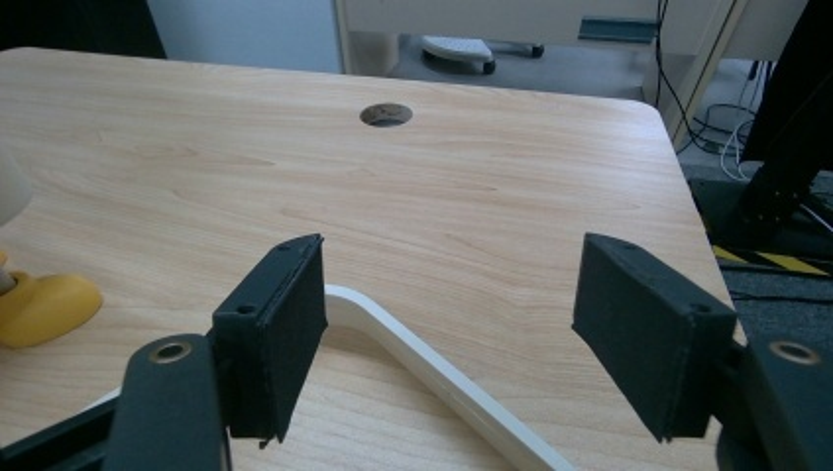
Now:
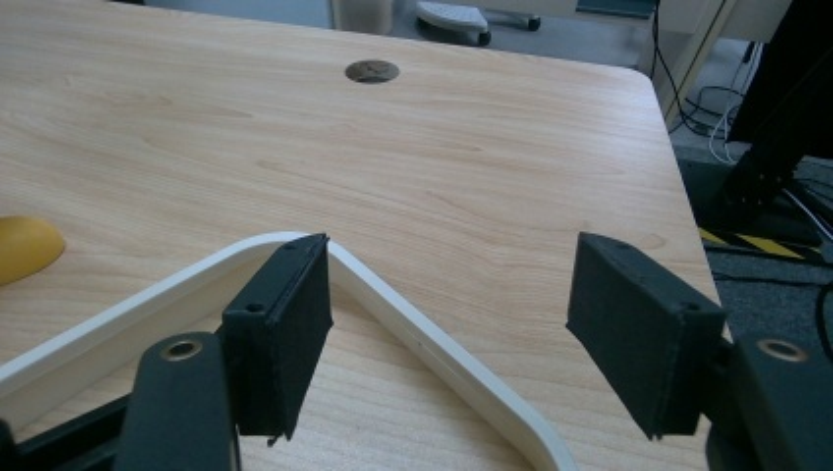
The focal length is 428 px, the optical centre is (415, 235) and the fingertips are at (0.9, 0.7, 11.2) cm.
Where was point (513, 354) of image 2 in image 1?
[541, 399]
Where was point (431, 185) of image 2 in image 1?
[449, 227]
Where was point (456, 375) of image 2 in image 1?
[486, 424]
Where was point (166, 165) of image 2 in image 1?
[194, 217]
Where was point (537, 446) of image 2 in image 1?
out of view
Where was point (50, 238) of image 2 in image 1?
[88, 293]
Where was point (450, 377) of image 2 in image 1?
[479, 425]
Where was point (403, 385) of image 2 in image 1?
[434, 434]
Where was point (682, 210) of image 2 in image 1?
[699, 244]
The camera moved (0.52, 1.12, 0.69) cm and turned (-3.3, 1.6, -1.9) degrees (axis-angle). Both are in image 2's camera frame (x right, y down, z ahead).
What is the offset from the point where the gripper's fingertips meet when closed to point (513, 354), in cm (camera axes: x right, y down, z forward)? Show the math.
Same point in image 1: (541, 399)
Lens distortion: small
Corrected for the turn = (541, 399) rotated by (3.3, -1.6, 1.9) degrees = (521, 374)
Disparity in y = 374 - 354 = 20 px
Pixels from centre = 374 - 235 = 139 px
Depth = (focal length × move down - pixels from centre × move ahead) / disparity = (428 × 1.12 - 139 × 0.69) / 20 = (479.36 - 95.91) / 20 = 383.45 / 20 = 19.2 cm
Right of the camera = (x - centre x) × depth / focal length = (513 - 415) × 19.2 / 428 = 4.4 cm
Down from the camera = (y - centre y) × depth / focal length = (354 - 235) × 19.2 / 428 = 5.3 cm
From the fingertips = (right, down, depth) - fingertips = (4.4, 5.3, 19.2) - (0.9, 0.7, 11.2) = (3.5, 4.6, 8.0) cm
If I closed now, would that point be between the fingertips? no
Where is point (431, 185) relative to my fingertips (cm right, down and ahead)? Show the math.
Same point in image 1: (449, 227)
Lens distortion: small
Corrected for the turn = (449, 227) rotated by (3.3, -1.6, 1.9) degrees = (438, 203)
Disparity in y = 203 - 185 = 18 px
Pixels from centre = 203 - 235 = -32 px
Depth = (focal length × move down - pixels from centre × move ahead) / disparity = (428 × 1.12 - (-32) × 0.69) / 18 = (479.36 - (-22.08)) / 18 = 501.44 / 18 = 27.9 cm
Right of the camera = (x - centre x) × depth / focal length = (431 - 415) × 27.9 / 428 = 1.0 cm
Down from the camera = (y - centre y) × depth / focal length = (185 - 235) × 27.9 / 428 = -3.3 cm
From the fingertips = (right, down, depth) - fingertips = (1.0, -3.3, 27.9) - (0.9, 0.7, 11.2) = (0.1, -4.0, 16.7) cm
If I closed now, would that point be between the fingertips? no
